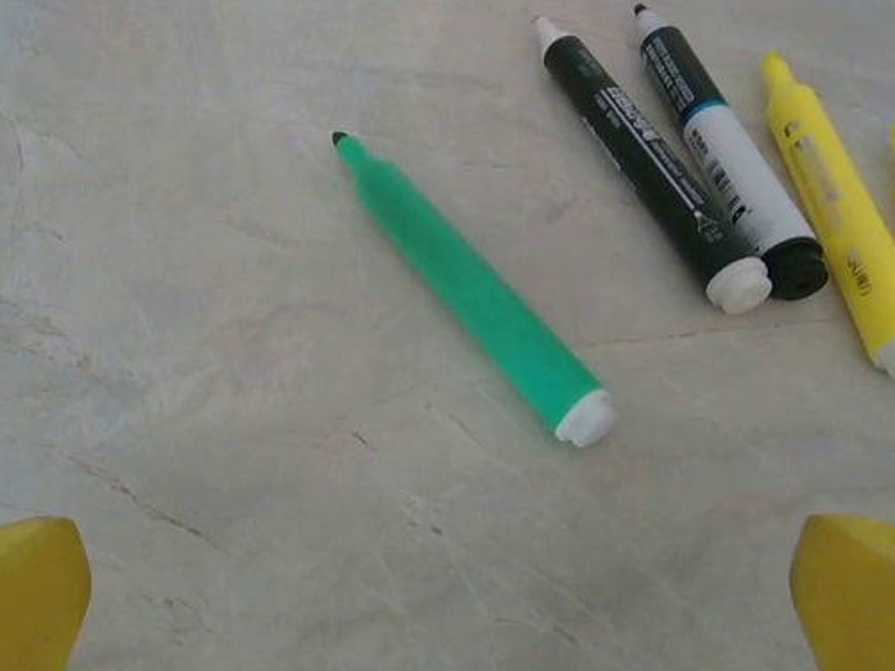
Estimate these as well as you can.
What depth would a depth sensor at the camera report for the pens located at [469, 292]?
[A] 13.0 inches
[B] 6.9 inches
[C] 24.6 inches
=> [B]
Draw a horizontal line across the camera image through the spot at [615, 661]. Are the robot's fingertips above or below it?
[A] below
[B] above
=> [B]
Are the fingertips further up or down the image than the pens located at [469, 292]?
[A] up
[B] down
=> [B]
